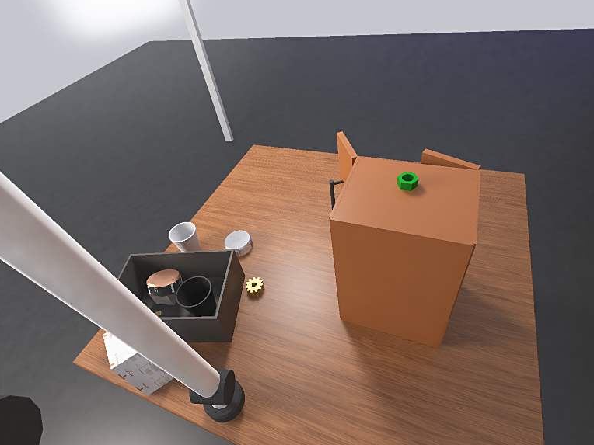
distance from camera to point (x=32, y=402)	22 cm.
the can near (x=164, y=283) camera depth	84 cm.
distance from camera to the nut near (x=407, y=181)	59 cm.
